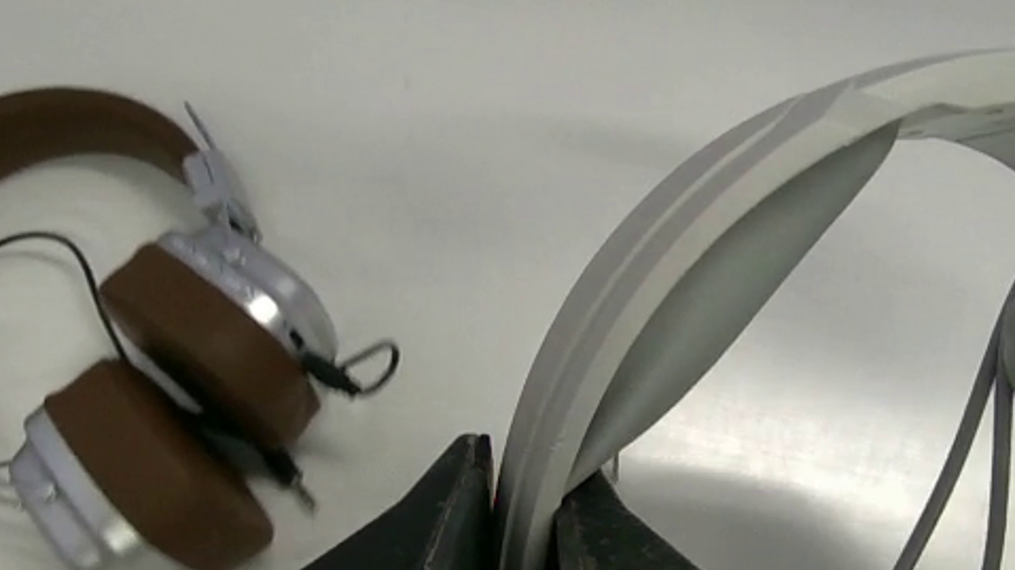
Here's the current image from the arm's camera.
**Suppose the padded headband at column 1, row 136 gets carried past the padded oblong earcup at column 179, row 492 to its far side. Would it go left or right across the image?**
Right.

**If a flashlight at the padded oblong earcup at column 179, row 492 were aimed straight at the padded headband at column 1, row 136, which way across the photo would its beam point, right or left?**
Left.

